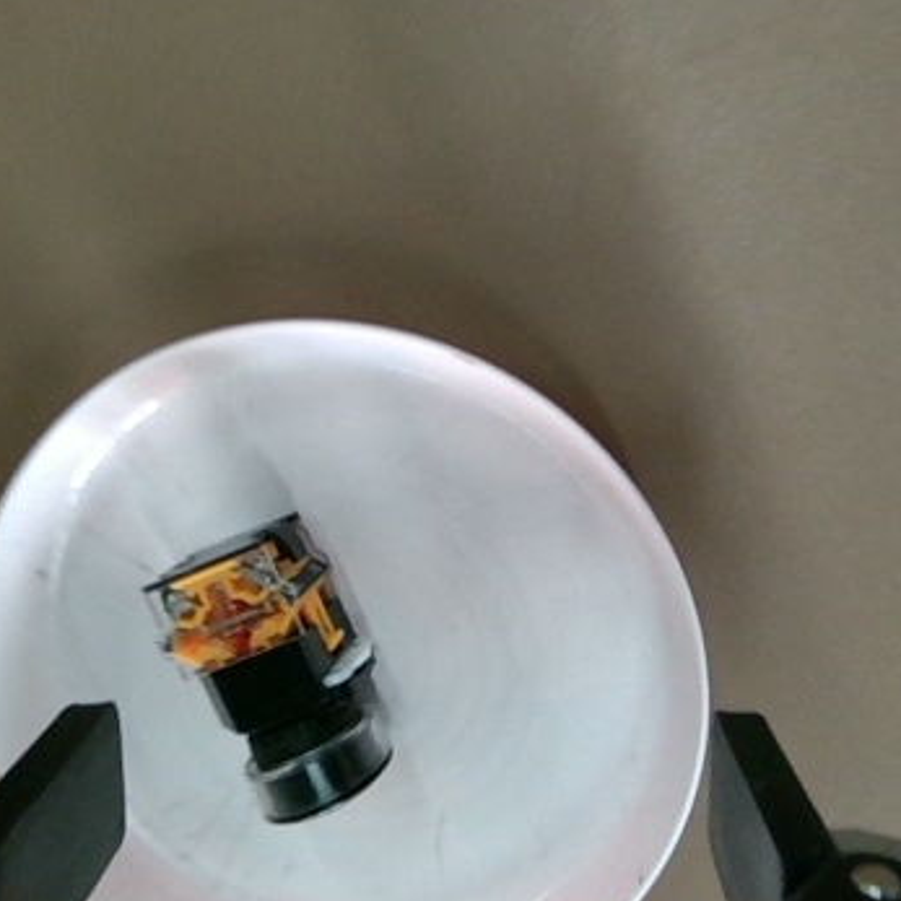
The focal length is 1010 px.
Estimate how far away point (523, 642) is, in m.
0.248
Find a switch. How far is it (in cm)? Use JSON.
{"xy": [263, 655], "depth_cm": 22.4}
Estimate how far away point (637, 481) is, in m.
0.244
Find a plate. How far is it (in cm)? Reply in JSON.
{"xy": [408, 845], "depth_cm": 26.0}
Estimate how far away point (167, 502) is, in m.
0.250
